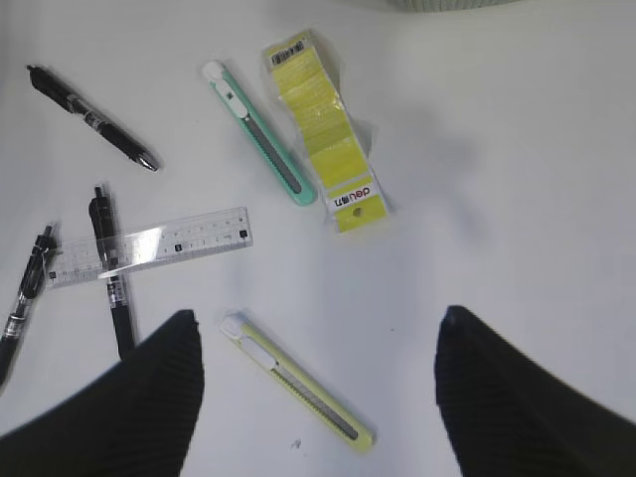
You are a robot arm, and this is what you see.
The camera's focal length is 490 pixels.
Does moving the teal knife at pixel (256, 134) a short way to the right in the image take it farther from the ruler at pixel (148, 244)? yes
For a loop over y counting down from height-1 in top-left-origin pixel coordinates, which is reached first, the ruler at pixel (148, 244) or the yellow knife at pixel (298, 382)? the yellow knife
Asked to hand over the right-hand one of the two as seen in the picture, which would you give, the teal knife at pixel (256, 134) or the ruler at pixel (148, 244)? the teal knife
